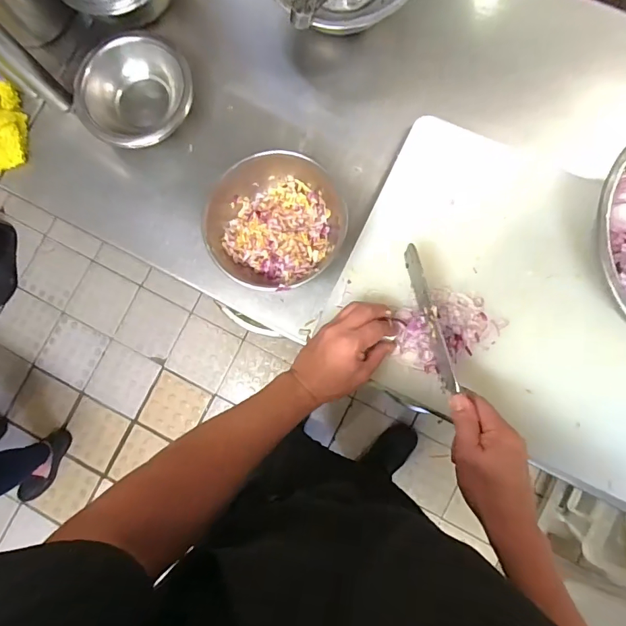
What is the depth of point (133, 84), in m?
0.534
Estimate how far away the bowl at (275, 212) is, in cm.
54.7
